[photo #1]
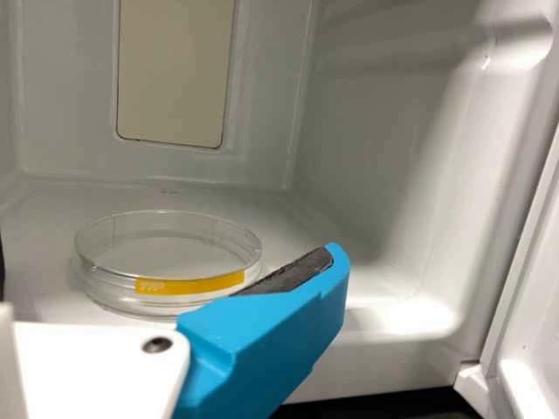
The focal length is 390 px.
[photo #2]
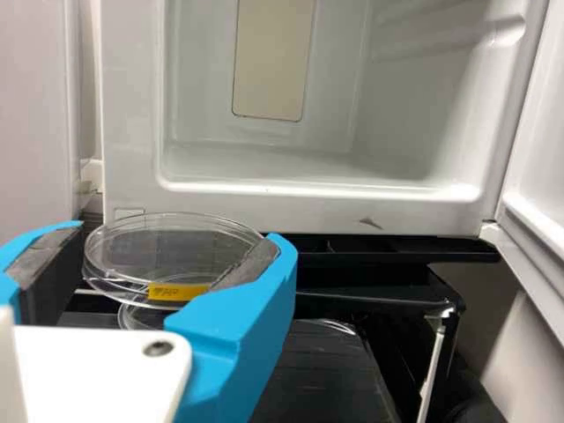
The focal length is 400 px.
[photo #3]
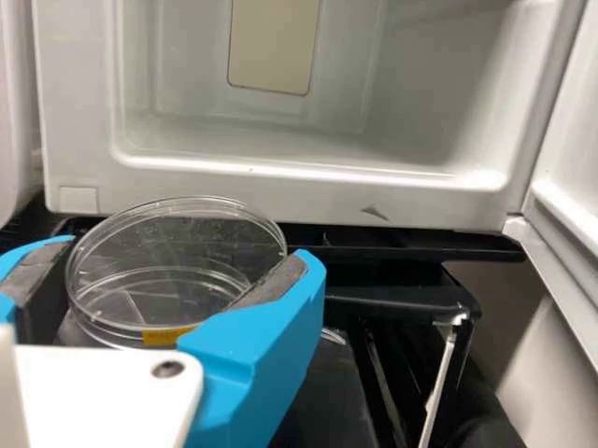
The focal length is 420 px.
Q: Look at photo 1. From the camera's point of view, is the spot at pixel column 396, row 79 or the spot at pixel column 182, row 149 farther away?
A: The spot at pixel column 182, row 149.
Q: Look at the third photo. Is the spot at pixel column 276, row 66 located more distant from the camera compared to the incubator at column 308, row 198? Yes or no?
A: Yes.
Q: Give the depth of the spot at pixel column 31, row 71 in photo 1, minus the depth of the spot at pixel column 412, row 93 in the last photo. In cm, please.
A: -11.1 cm.
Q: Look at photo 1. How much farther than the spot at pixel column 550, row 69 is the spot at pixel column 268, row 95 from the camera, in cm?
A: 25.2 cm.
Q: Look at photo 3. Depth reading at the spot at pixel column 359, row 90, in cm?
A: 53.7 cm.
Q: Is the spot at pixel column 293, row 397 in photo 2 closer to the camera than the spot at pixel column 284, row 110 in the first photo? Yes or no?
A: Yes.
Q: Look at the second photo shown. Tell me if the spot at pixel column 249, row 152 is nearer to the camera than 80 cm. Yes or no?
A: Yes.
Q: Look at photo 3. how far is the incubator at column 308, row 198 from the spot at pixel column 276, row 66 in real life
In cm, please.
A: 29.2 cm.
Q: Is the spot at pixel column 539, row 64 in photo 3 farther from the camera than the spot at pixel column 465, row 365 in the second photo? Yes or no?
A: No.
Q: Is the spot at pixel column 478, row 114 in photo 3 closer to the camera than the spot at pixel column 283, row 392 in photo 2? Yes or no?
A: No.
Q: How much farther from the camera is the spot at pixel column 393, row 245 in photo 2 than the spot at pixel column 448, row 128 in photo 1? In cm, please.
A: 13.3 cm.
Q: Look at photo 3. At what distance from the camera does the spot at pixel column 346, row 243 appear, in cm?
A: 29.8 cm.
